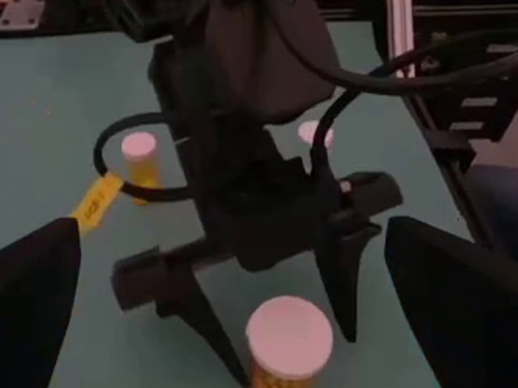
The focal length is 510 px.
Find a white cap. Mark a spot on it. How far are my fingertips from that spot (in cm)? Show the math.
Where the fingertips would meet: at (235, 242), depth ≈ 11.0 cm
White cap: at (289, 331), depth ≈ 27.0 cm
Ahead = object depth - fingertip depth = 27.0 - 11.0 = 16.0 cm
Right of the fingertips ≈ 4.4 cm
Down from the fingertips ≈ 7.6 cm
Straight-line distance = √(ahead² + right² + down²) = √(16.0² + 4.4² + 7.6²) = 18.3 cm
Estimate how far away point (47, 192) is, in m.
0.43
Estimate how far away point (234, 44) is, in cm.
23.1
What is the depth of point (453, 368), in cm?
8.4
